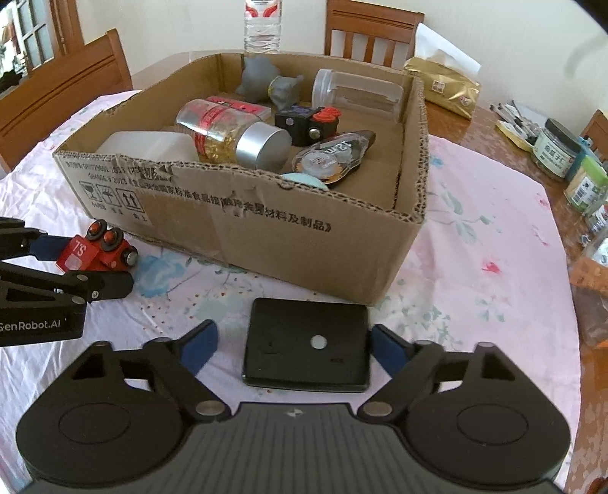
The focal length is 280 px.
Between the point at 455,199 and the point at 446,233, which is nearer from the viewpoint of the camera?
the point at 446,233

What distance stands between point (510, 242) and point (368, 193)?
5.71 inches

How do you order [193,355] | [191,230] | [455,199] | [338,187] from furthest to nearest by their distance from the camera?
[455,199] > [338,187] > [191,230] > [193,355]

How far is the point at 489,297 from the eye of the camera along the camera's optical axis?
0.170m

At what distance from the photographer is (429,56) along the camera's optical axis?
12.88 inches

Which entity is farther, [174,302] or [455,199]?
[455,199]

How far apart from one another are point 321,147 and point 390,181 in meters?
0.059

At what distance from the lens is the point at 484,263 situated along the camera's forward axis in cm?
18.7

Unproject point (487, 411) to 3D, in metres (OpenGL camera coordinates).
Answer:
(0.044, -0.034, -0.047)

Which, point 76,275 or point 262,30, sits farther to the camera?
point 262,30

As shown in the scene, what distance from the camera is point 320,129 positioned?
0.213m

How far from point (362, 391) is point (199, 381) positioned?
0.296ft

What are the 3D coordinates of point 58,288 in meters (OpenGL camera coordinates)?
(-0.115, -0.014, -0.102)

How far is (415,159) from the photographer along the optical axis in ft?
0.472

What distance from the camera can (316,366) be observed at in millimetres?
131

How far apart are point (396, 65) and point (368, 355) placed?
46.73 inches

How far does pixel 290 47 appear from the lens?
1.002 m

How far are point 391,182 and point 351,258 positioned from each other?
10.7 centimetres

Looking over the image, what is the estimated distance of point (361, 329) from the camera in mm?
139

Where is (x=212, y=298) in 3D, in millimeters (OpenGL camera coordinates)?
(-50, -23, -168)

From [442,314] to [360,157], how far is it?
5.21 inches

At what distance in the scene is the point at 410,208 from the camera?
12.0cm

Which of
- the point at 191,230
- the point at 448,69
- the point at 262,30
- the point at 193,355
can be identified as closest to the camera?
the point at 193,355
